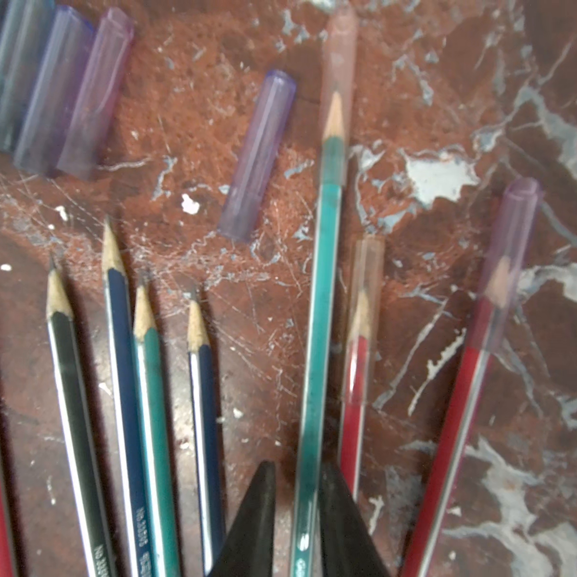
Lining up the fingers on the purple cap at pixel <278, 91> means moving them 0.006 meters to the left and 0.094 meters up.
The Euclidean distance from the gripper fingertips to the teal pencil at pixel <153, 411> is 0.048 meters.
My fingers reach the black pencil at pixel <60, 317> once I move 0.074 meters to the left, 0.035 meters up and 0.024 meters forward.
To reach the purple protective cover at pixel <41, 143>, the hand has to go left.
